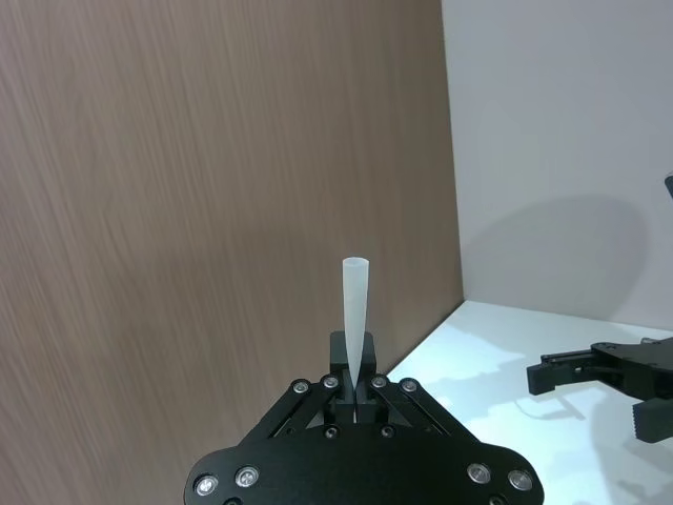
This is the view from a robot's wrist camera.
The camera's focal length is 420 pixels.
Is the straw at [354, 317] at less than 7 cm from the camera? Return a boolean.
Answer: False
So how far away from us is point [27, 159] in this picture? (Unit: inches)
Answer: 12.0 in
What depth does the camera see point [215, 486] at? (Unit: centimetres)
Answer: 12.6 cm
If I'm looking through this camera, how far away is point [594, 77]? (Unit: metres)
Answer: 0.636 m
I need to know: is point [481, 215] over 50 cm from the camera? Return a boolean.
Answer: True
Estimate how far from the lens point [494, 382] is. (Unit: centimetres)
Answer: 63.9 cm
